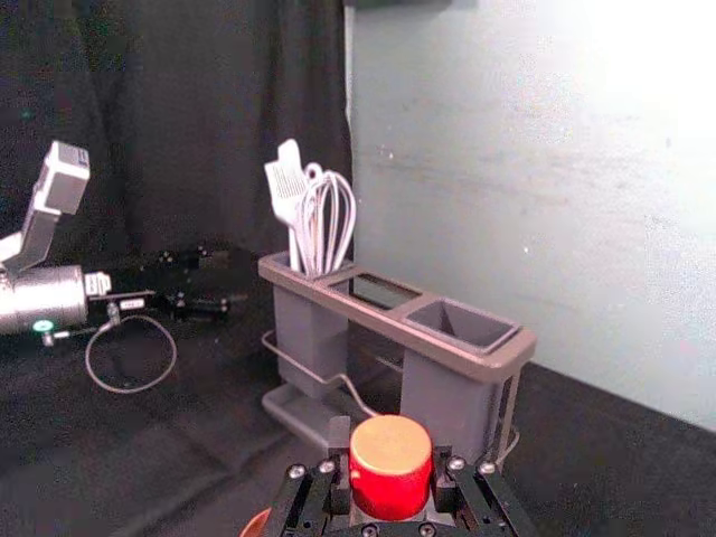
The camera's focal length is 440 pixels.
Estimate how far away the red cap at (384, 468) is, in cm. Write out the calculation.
Real size ~ 2.4 cm
Edge pixels: (350, 468), (431, 468)
Apparent size = 431 - 350 = 81 px
Depth = focal length * real size / apparent size = 440 * 2.4 / 81 = 13.0 cm
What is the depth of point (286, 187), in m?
0.36
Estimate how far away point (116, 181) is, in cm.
79.6
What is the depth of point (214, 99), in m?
0.85
